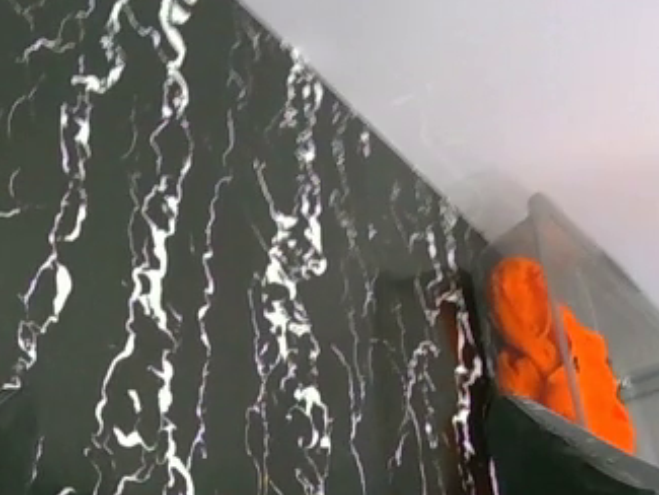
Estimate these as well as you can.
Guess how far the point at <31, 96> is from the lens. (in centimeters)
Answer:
approx. 41 centimeters
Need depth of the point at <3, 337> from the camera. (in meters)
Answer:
approx. 0.33 meters
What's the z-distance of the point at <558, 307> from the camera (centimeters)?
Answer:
approx. 69 centimeters
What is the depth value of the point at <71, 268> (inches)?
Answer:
approx. 15 inches
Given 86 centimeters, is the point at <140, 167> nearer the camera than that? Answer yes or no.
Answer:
yes
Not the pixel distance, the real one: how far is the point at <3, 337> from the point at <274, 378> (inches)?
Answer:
approx. 7 inches
